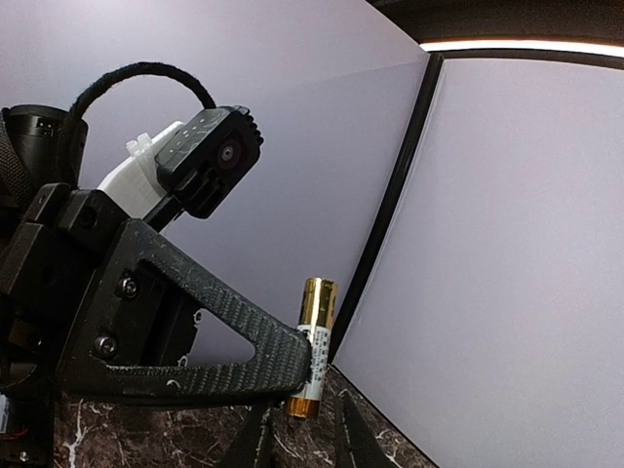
Between the spot at (577, 259) and the spot at (238, 356), which is nearer the lens? Answer in a sentence. -> Between the spot at (238, 356) and the spot at (577, 259), the lens is nearest to the spot at (577, 259).
Could you estimate how far the spot at (333, 213) is from the camera in millimeters? Answer in a sentence. -> Looking through the camera, the spot at (333, 213) is about 817 millimetres away.
Which object lies further away from the lens, the spot at (188, 197) or the spot at (274, 205)? Answer in a sentence. -> Seen from the camera, of the spot at (188, 197) and the spot at (274, 205) the further one is the spot at (274, 205).
The spot at (330, 415) vs the spot at (202, 269), which is nearer the lens? Answer in a sentence. -> In the comparison between the spot at (330, 415) and the spot at (202, 269), the closer to the camera is the spot at (330, 415).
